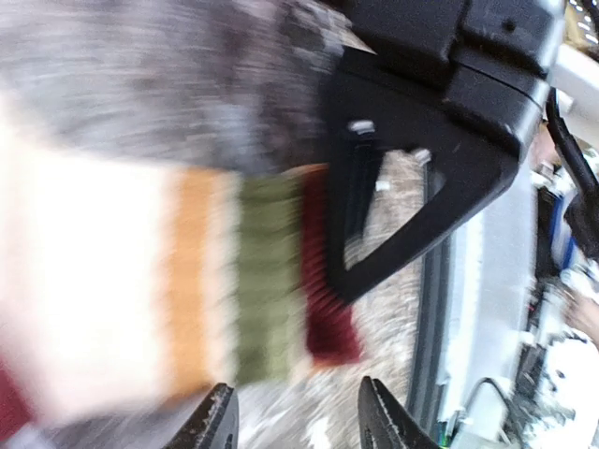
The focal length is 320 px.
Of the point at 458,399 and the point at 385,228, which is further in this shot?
the point at 458,399

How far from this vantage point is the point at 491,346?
0.329 meters

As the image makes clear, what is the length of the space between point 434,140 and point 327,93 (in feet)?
0.138

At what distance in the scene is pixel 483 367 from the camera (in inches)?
12.36

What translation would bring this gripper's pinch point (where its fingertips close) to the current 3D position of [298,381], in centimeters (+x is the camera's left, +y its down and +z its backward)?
(0.0, 1.4, -3.8)

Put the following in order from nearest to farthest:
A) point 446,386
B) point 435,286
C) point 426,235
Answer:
point 426,235, point 435,286, point 446,386

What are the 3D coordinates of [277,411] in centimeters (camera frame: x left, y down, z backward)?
(0.6, 8.1, -12.4)

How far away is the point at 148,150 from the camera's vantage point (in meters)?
0.090

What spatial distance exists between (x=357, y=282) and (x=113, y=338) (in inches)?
3.31

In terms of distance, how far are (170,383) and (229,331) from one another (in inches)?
1.11

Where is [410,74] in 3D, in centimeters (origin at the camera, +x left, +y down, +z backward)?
(-3.3, -4.2, -7.8)

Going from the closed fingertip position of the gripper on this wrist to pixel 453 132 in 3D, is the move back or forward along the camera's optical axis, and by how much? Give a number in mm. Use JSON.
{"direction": "back", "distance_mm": 18}

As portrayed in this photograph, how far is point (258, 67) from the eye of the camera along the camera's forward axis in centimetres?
11.4

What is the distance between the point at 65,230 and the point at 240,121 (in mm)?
69

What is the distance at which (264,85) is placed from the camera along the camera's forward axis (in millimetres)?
116

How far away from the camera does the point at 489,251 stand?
0.935ft

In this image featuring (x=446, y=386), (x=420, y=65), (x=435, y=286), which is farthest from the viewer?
(x=446, y=386)

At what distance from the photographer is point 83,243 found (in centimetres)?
7.8

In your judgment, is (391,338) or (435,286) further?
(435,286)

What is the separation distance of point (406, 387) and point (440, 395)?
0.076 m

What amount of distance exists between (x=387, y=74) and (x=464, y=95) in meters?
0.030

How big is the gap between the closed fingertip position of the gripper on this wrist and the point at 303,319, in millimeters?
34

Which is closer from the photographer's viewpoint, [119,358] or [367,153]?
[119,358]

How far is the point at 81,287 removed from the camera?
3.06 inches

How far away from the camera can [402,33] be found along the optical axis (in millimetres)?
65

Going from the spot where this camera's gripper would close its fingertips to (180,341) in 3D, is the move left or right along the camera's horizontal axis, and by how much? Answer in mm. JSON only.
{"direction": "left", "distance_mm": 39}

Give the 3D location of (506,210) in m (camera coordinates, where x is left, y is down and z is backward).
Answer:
(-0.265, -0.018, -0.335)
